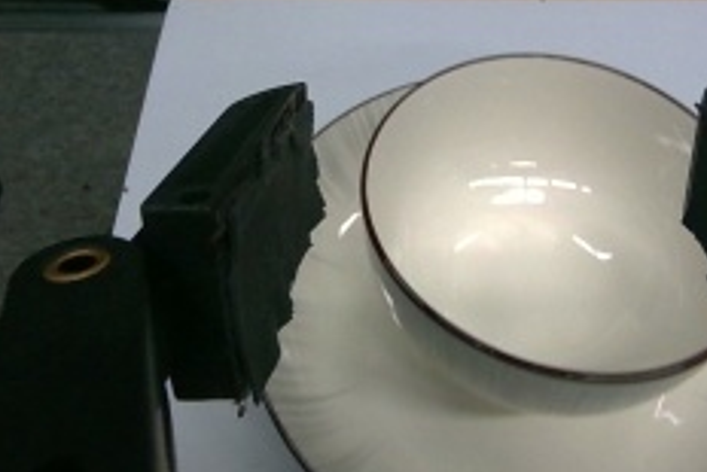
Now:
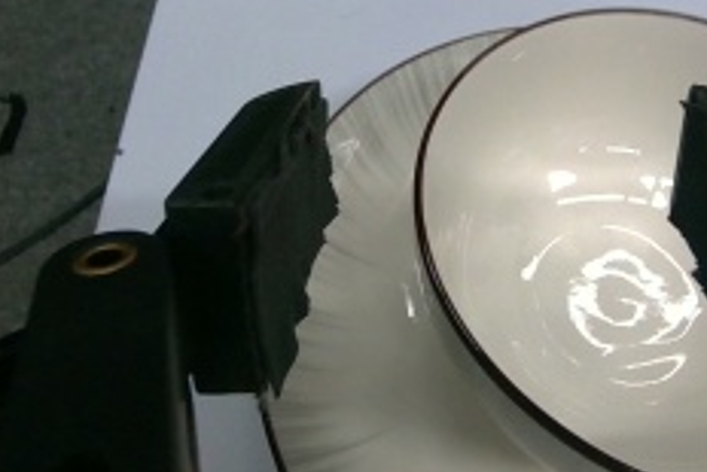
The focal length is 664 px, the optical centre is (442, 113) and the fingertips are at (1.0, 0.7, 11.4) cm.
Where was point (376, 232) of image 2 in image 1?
[330, 250]
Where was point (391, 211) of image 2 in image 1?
[344, 228]
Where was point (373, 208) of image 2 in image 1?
[334, 224]
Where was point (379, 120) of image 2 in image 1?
[338, 150]
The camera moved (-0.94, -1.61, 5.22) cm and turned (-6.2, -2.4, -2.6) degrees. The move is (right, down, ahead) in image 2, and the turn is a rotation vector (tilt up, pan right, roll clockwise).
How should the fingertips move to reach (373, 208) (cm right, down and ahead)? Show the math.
In image 1: (334, 224)
Lens distortion: small
Without the rotation = (334, 224) rotated by (6.2, 2.4, 2.6) degrees = (360, 146)
Disparity in y = 146 - 208 = -62 px
Pixels from centre = 146 - 113 = 33 px
Depth = (focal length * move down - pixels from centre * move ahead) / disparity = (664 * (-1.61) - 33 * 5.22) / (-62) = (-1069.04 - 172.26) / (-62) = -1241.3 / (-62) = 20.0 cm
Right of the camera = (x - centre x) * depth / focal length = (373 - 442) * 20.0 / 664 = -2.1 cm
Down from the camera = (y - centre y) * depth / focal length = (208 - 113) * 20.0 / 664 = 2.9 cm
From the fingertips = (right, down, depth) - fingertips = (-2.1, 2.9, 20.0) - (1.0, 0.7, 11.4) = (-3.1, 2.2, 8.6) cm
Between the fingers? no
